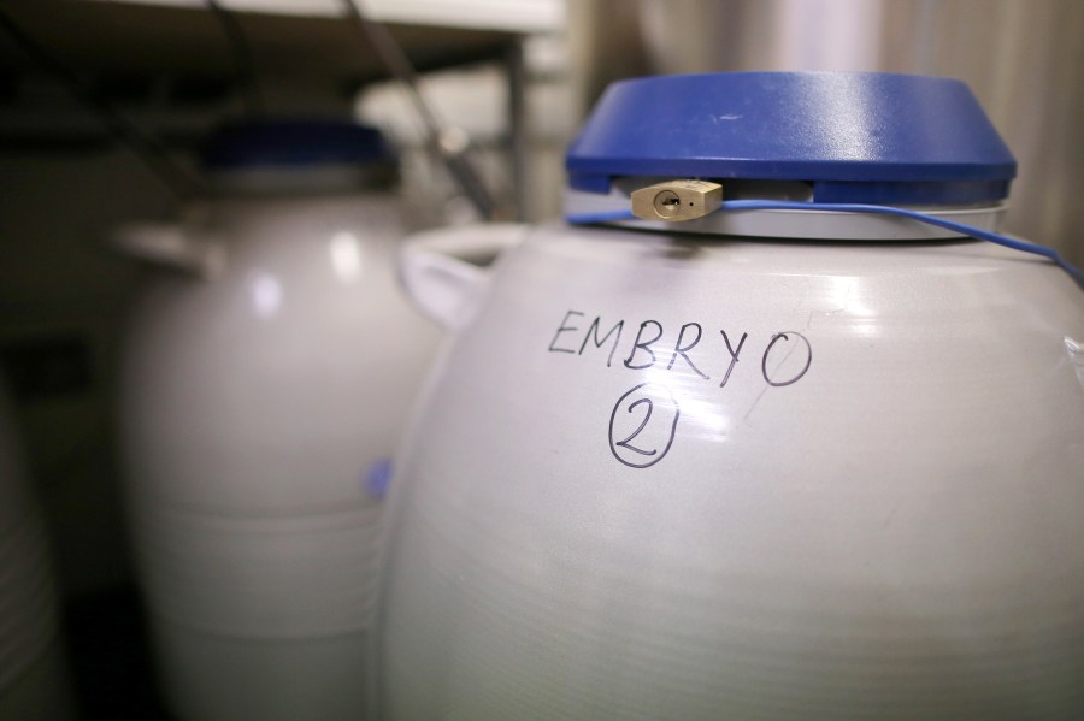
Need the blue lid seen at (801,134)'s length.
A) 19.5 cm B) 42.6 cm
Answer: A)
What distance separates the blue lid seen at (801,134) from the camera?
A) 12.1 cm B) 86.8 cm C) 23.3 cm D) 45.0 cm
Answer: D)
